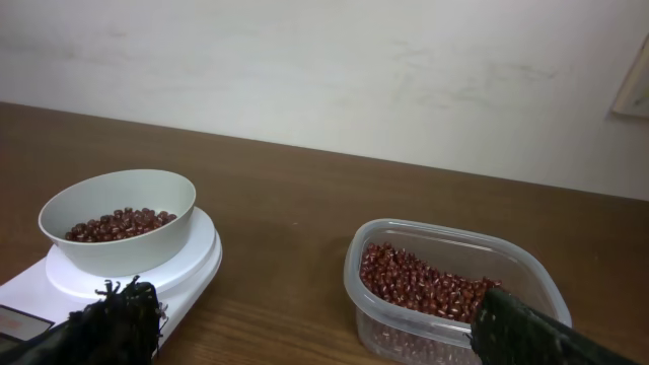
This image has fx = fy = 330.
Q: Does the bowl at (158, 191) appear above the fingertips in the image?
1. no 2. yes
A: 2
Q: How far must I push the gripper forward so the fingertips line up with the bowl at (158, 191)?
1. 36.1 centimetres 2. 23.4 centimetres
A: 2
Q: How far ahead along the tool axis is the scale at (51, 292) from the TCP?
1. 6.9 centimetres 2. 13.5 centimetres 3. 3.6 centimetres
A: 2
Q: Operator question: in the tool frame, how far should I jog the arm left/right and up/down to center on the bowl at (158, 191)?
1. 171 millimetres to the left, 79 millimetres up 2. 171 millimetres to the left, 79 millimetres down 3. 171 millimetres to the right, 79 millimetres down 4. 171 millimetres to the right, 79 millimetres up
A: 2
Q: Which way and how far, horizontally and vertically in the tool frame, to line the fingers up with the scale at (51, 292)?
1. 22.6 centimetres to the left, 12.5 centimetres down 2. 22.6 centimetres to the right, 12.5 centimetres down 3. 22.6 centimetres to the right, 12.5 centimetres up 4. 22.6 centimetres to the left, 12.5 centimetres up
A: 1
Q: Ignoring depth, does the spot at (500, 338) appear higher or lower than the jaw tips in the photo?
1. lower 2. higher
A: 1
